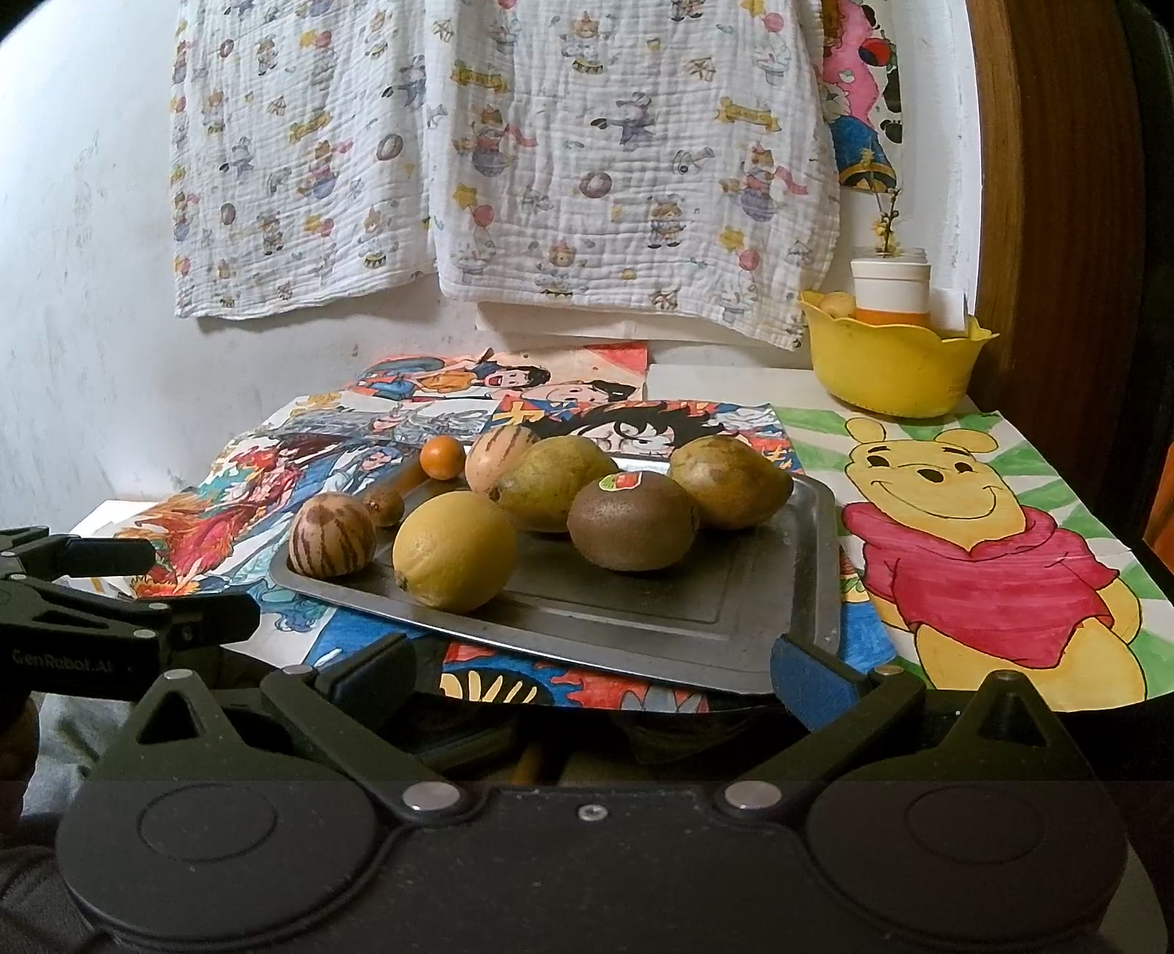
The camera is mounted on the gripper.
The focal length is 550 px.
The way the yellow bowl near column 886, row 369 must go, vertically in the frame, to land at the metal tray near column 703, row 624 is down.
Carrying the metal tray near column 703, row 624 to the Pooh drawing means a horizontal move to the right in the frame.
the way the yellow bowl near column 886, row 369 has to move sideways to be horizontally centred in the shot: left.
